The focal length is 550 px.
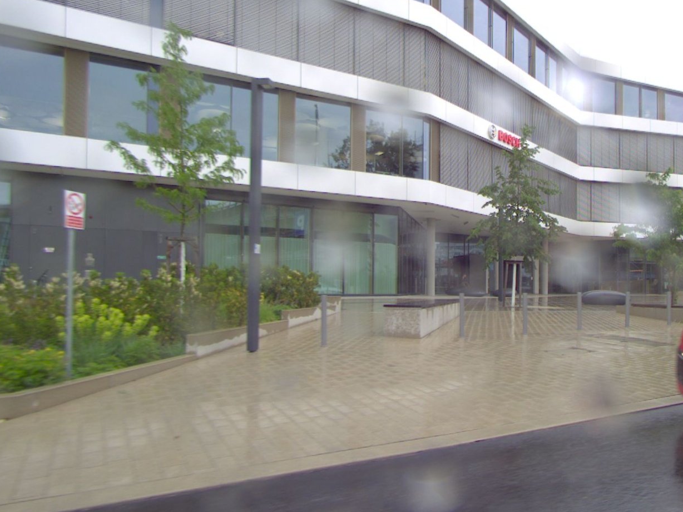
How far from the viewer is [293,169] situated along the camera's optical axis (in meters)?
24.1

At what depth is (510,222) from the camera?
2179 cm

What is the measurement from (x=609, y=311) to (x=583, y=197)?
90.5ft

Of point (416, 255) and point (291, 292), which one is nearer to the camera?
point (291, 292)

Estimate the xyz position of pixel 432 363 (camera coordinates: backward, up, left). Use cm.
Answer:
(-798, -154, -136)

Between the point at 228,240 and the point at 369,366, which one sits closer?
the point at 369,366

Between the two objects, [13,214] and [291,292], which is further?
[13,214]

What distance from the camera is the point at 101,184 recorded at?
22908 mm

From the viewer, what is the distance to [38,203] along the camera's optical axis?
22.0m

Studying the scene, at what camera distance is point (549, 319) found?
14230 mm

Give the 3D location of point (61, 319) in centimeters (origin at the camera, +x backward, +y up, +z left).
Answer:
(-921, -96, 430)

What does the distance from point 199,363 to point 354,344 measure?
8.34ft

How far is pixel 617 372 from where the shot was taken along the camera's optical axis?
7277mm

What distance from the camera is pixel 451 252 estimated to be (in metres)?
44.0

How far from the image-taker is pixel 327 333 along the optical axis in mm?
11342

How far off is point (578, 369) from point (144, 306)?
7.44m

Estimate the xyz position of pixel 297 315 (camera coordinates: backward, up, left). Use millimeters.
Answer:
(-13560, -1388, 1036)

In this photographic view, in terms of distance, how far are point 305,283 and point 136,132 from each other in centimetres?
534

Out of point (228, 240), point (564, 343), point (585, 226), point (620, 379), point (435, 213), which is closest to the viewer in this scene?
point (620, 379)

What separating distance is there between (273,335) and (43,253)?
14218mm

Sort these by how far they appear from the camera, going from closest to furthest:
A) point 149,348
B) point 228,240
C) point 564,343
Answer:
point 149,348, point 564,343, point 228,240

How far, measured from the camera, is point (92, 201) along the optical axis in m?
22.7

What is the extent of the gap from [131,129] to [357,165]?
14.5 m
